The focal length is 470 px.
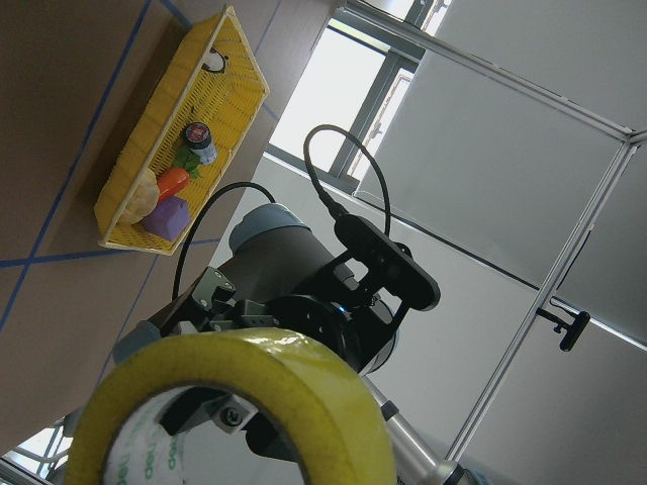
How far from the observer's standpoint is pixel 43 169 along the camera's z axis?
1.888ft

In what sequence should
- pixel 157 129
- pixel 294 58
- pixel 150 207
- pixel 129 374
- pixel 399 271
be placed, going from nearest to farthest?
pixel 129 374, pixel 399 271, pixel 157 129, pixel 150 207, pixel 294 58

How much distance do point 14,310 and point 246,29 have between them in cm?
63.1

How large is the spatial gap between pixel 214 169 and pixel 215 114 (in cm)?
10.7

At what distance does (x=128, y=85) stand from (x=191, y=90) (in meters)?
0.17

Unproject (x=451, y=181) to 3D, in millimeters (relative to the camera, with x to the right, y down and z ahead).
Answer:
(724, -358, 2659)

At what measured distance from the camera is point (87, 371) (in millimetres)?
991

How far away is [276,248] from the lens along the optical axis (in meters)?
0.41

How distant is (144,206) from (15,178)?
220 mm

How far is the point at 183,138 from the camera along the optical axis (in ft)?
2.80

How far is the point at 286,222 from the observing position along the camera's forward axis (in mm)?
447

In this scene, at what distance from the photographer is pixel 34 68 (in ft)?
1.60

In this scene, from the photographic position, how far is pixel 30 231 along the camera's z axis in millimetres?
610

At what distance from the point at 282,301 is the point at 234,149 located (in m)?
0.70

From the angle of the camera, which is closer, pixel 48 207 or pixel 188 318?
pixel 188 318

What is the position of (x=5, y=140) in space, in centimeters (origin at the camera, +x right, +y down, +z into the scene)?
(-34.1, -11.1, 50.0)

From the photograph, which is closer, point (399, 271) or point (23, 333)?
point (399, 271)

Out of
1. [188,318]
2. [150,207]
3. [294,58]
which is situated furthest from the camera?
[294,58]

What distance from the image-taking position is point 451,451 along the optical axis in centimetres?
132.5

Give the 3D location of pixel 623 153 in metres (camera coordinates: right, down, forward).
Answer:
(0.827, -0.253, 1.291)

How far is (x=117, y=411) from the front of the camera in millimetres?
164

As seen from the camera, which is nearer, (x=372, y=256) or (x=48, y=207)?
(x=372, y=256)

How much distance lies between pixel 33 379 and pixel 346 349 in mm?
737
